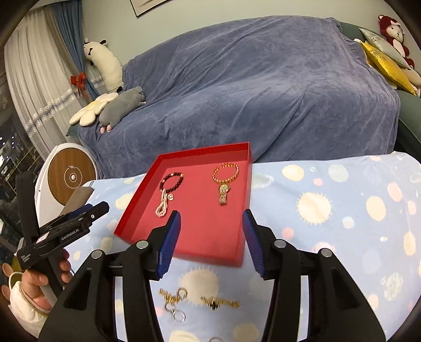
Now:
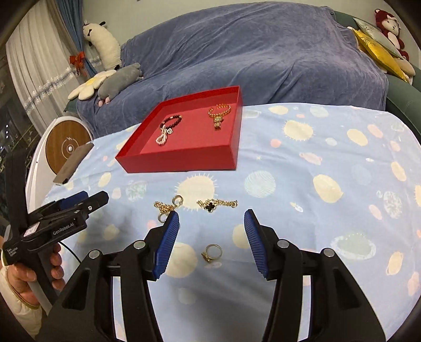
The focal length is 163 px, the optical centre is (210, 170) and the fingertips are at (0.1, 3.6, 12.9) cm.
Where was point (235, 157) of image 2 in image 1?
[241, 256]
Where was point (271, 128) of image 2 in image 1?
[284, 205]
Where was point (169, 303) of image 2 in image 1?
out of view
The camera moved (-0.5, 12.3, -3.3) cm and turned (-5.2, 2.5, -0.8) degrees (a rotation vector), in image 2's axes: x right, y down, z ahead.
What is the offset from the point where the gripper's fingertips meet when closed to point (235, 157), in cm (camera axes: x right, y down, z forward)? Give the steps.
Same point in image 1: (241, 256)
Lens distortion: too large to triangulate
Depth by eye ≈ 24.8 cm
Right of the camera = (x - centre x) × depth / focal length = (235 - 210) × 24.8 / 163 = 3.8 cm
Down from the camera = (y - centre y) × depth / focal length = (157 - 170) × 24.8 / 163 = -2.0 cm
From the fingertips = (right, down, depth) - fingertips = (3.8, -2.0, 24.8) - (0.1, 3.6, 12.9) = (3.7, -5.6, 11.9) cm
Between the fingers? no
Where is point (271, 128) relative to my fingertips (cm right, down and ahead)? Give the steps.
Same point in image 1: (284, 205)
Lens distortion: too large to triangulate
Depth by eye ≈ 29.5 cm
Right of the camera ≈ 12.0 cm
Down from the camera ≈ -8.3 cm
From the fingertips = (right, down, depth) - fingertips = (12.0, -8.3, 29.5) - (0.1, 3.6, 12.9) = (11.9, -11.9, 16.6) cm
Between the fingers? no
